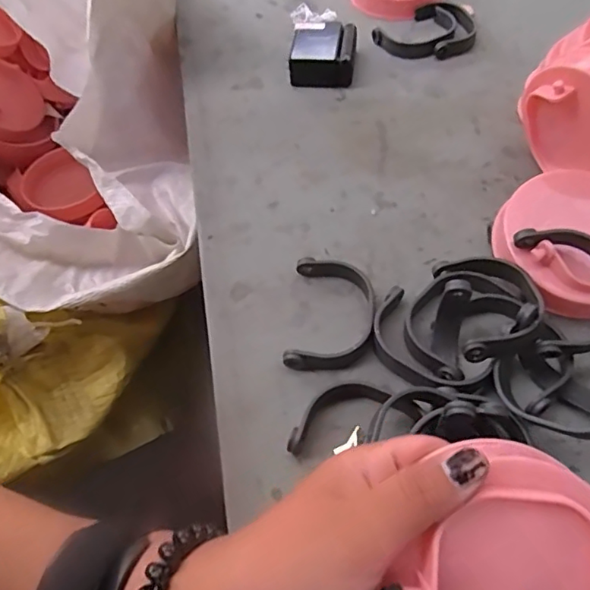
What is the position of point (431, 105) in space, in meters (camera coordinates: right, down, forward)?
(0.114, -0.158, 0.456)

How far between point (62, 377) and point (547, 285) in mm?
398

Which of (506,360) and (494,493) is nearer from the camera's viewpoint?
(494,493)

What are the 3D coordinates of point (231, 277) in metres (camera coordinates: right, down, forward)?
(-0.043, -0.012, 0.366)

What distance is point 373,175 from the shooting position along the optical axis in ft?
1.372

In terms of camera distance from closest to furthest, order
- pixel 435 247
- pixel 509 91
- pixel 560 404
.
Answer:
pixel 560 404 < pixel 435 247 < pixel 509 91

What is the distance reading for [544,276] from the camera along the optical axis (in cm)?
32.7

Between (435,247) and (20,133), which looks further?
(20,133)

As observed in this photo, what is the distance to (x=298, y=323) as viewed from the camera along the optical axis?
0.344 m

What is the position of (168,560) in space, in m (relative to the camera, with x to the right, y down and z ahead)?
(-0.045, 0.093, 0.192)

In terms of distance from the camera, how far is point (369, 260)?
369mm

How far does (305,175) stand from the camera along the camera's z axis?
41.9 centimetres

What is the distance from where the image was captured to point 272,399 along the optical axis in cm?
31.9

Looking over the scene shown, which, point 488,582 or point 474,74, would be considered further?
point 474,74

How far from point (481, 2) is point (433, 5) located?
6.1cm

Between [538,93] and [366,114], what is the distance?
143mm

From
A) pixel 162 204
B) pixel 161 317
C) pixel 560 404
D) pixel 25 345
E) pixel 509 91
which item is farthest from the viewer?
pixel 161 317

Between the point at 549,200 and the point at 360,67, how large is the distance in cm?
23.2

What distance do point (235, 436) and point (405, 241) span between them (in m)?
0.176

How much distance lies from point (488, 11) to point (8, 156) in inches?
21.55

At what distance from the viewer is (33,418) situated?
17.44 inches

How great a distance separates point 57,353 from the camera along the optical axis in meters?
0.489

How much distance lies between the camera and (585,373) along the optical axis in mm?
315
